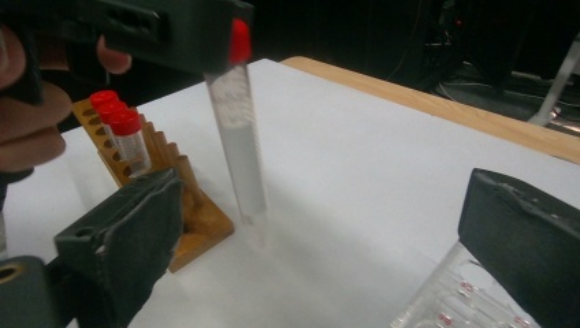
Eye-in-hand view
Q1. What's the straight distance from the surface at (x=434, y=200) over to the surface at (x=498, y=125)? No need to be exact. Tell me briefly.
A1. Roughly 9 inches in a straight line.

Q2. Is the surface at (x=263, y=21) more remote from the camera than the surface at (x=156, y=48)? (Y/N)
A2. Y

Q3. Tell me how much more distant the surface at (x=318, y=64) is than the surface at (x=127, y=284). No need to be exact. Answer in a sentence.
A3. The surface at (x=318, y=64) sits 23 inches further back.

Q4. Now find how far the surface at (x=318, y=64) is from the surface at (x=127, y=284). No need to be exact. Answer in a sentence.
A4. I get 26 inches.

